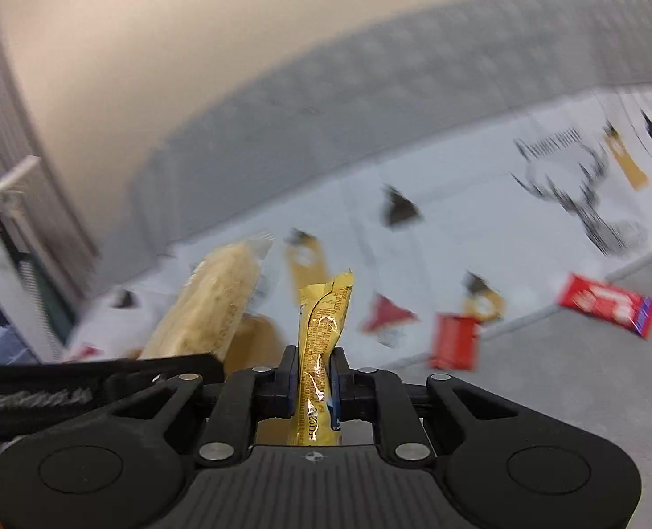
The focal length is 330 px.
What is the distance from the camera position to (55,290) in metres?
0.731

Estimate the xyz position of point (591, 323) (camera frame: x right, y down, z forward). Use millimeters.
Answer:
(329, 69, 312)

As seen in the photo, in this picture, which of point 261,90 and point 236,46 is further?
point 236,46

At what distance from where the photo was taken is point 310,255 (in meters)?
0.540

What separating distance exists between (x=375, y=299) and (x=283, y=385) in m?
0.399

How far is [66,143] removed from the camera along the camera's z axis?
2.650 ft

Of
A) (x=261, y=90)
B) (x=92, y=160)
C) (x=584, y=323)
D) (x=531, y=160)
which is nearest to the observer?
(x=584, y=323)

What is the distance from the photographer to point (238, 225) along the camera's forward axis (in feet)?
1.928

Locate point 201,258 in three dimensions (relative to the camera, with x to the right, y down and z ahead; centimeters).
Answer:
(-23.4, -1.4, 59.8)

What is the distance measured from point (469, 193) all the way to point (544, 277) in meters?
0.173

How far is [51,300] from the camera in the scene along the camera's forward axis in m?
0.715

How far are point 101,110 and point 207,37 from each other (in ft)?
1.331

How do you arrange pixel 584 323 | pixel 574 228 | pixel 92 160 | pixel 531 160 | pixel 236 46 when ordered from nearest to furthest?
pixel 584 323
pixel 574 228
pixel 531 160
pixel 236 46
pixel 92 160

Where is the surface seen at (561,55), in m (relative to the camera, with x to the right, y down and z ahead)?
(0.446, -0.401, 0.417)

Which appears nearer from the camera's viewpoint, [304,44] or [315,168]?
[315,168]

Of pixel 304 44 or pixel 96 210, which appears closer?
pixel 304 44

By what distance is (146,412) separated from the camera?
7.1cm

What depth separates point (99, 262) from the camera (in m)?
0.675

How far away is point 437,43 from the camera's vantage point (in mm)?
484

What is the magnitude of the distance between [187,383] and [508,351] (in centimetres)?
38.2

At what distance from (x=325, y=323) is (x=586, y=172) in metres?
0.541

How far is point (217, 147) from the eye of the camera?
0.612 meters

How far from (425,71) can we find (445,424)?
58.9 centimetres
